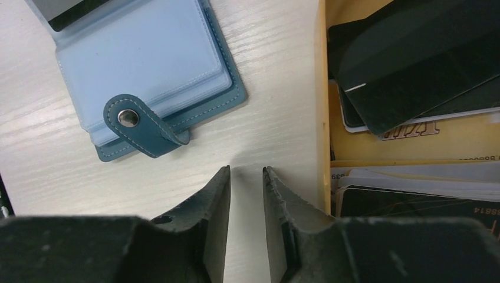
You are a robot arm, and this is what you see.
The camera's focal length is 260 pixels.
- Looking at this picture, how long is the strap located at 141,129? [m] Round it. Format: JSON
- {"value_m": 0.04}
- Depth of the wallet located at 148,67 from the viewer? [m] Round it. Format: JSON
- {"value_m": 0.15}
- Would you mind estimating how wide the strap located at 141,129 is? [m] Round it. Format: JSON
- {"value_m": 0.02}
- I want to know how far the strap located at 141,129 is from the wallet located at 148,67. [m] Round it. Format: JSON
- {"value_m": 0.04}
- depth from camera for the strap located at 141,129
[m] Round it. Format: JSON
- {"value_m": 0.13}
